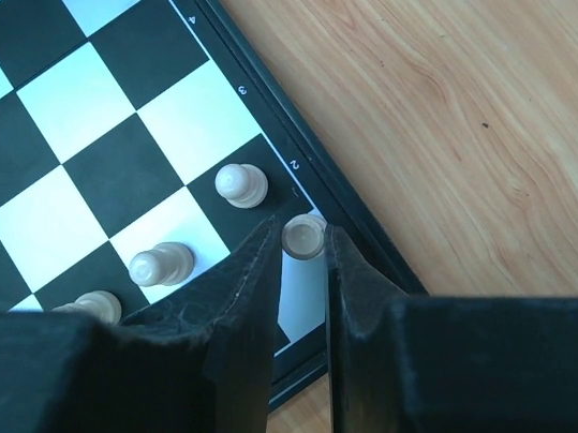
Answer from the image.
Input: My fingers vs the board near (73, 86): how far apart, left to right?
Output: 3.6 inches to the left.
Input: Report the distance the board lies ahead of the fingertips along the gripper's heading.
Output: 2.4 inches.
